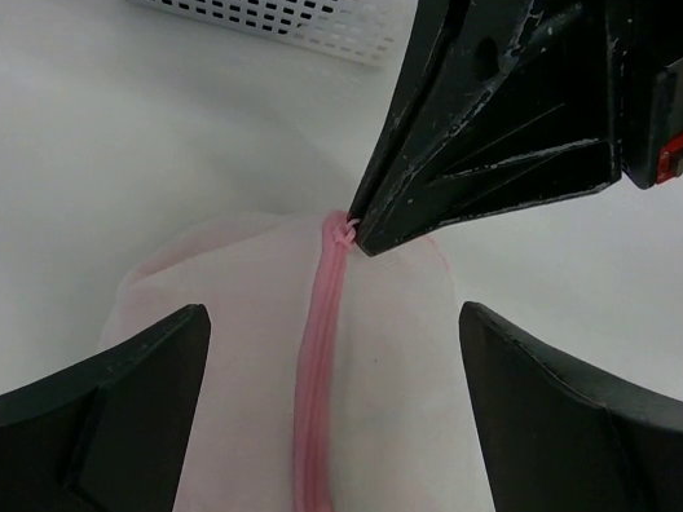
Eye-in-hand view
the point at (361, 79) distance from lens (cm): 35
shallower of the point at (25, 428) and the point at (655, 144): point at (25, 428)
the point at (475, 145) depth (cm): 14
